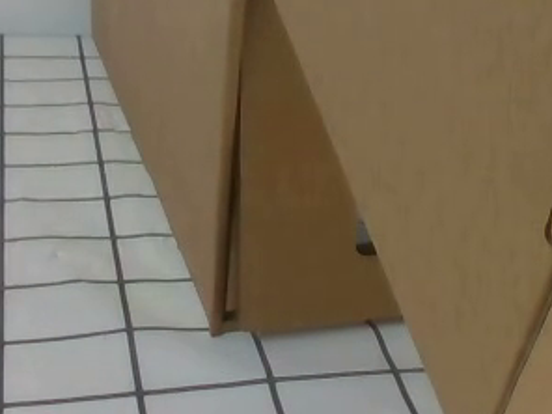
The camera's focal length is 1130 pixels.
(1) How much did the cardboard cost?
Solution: Can't tell from the photo.
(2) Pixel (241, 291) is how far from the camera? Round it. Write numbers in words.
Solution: thirty-eight centimetres
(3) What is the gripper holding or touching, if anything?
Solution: No gripper is clearly visible, so the photo doesn't show whether it is holding or touching anything.
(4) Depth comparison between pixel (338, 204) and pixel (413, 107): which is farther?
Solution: pixel (338, 204)
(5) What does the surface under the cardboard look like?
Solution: It is a white surface marked with a grid of dark lines.
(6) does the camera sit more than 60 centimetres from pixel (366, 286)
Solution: no
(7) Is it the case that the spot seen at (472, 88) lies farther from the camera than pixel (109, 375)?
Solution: no
